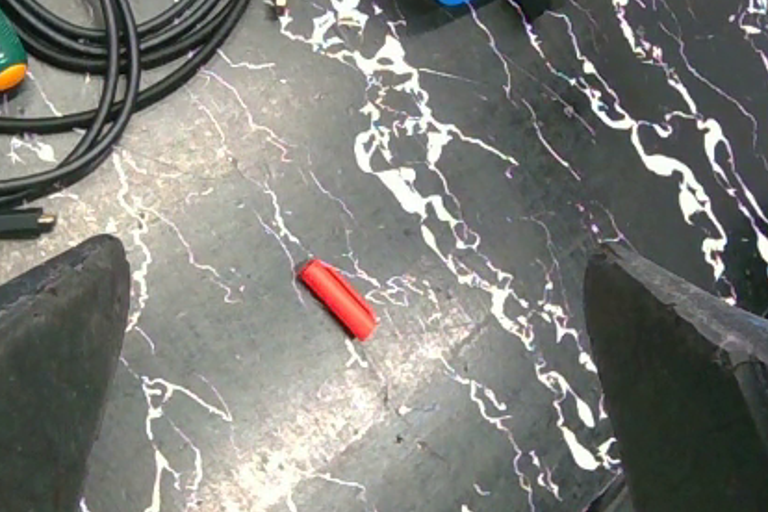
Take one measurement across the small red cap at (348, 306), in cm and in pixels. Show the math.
Actual size ≈ 4.3 cm
Endpoints: (307, 263), (372, 332)
Apparent size = √((372 − 307)² + (332 − 263)²) = 95 px
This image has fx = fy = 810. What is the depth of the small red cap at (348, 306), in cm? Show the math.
Depth = focal length × actual size / apparent size = 810 × 4.3 / 95 = 36.7 cm
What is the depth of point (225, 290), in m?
0.356
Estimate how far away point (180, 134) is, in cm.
36.6
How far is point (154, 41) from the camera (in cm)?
36.5
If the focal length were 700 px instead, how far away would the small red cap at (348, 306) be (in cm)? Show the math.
Depth = focal length × actual size / apparent size = 700 × 4.3 / 95 = 31.7 cm
